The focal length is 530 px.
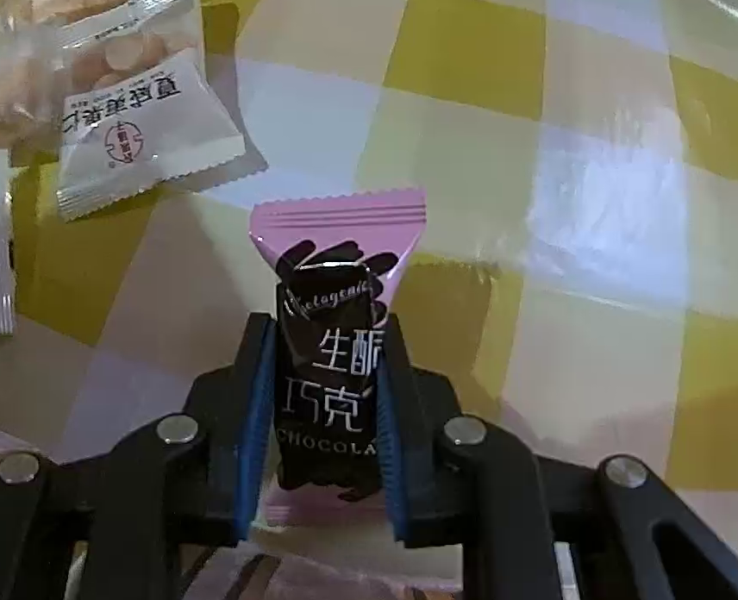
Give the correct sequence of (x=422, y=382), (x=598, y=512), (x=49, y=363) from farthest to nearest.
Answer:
(x=49, y=363)
(x=422, y=382)
(x=598, y=512)

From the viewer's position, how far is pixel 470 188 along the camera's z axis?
157 mm

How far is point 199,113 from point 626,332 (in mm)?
145

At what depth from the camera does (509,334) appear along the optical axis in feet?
0.475

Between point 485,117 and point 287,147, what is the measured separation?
6.6cm

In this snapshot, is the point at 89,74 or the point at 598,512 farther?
the point at 89,74

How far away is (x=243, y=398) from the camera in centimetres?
9.1

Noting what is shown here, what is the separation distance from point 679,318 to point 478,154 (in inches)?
3.29

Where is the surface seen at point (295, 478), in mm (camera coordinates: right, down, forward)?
(-16, 41, 115)

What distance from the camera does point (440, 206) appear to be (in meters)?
0.155

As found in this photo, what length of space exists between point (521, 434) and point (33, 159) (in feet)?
0.590

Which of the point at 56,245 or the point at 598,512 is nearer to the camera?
the point at 598,512

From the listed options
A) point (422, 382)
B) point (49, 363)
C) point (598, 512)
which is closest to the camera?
point (598, 512)

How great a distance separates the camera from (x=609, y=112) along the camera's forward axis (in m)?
0.167

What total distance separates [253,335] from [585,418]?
0.093m

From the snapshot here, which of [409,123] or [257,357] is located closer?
[257,357]

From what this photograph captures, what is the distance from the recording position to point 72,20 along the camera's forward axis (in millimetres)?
164

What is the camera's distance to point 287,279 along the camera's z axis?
110 mm

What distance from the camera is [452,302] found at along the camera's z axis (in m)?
0.147

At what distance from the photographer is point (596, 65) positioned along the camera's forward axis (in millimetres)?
173

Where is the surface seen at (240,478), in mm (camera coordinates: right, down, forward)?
(-19, 28, 76)

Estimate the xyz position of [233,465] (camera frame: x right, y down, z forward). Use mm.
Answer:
(-20, 26, 78)
